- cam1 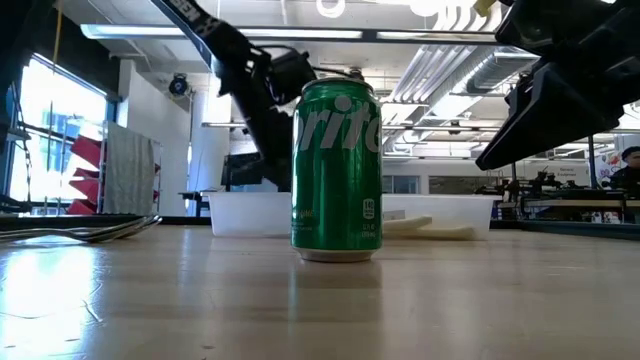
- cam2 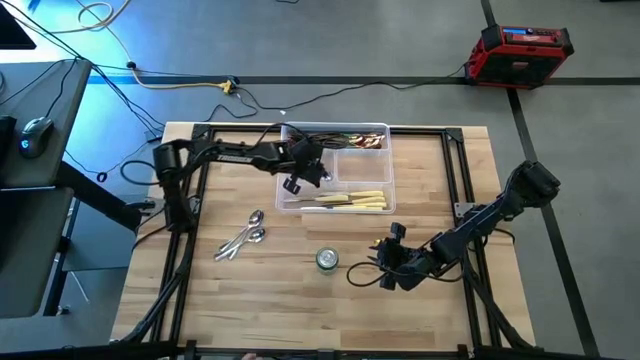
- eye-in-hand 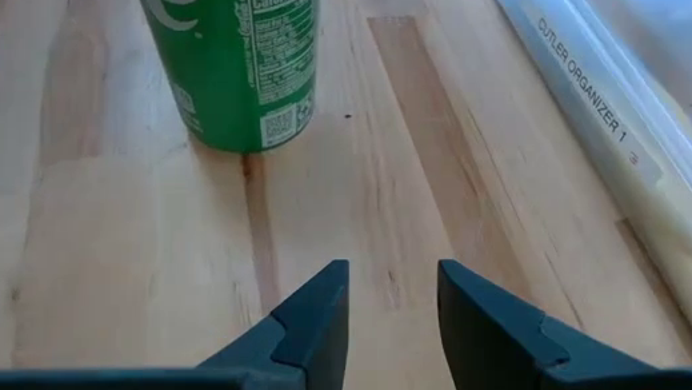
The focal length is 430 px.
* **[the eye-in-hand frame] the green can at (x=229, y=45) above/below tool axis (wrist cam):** 6 centimetres up
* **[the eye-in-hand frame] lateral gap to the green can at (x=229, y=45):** 5 centimetres to the left
